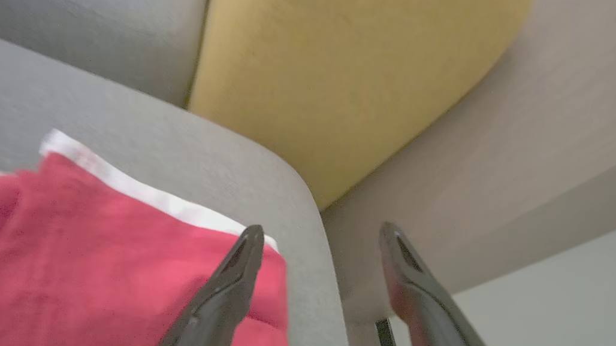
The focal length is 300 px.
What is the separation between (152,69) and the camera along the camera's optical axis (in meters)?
0.41

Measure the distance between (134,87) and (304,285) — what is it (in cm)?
35.1

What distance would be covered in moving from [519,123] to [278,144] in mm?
315

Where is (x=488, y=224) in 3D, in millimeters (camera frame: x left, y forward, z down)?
(-231, 363, 66)

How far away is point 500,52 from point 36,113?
475mm

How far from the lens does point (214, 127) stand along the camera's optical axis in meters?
0.32

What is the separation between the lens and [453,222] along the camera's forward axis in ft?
1.31

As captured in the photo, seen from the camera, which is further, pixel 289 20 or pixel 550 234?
pixel 550 234

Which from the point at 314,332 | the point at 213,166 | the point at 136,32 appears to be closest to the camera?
the point at 314,332

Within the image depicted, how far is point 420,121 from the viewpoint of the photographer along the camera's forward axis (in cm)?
44.3

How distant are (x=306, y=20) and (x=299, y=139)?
0.508 ft

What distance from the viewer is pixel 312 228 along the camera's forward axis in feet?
1.01

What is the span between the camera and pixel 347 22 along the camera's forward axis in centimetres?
32.4

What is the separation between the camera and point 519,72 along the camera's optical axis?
38.4cm

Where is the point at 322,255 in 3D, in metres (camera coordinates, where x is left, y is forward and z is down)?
(-0.015, 0.291, 0.084)

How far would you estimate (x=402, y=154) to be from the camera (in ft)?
1.65

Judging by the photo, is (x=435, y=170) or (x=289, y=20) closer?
(x=289, y=20)

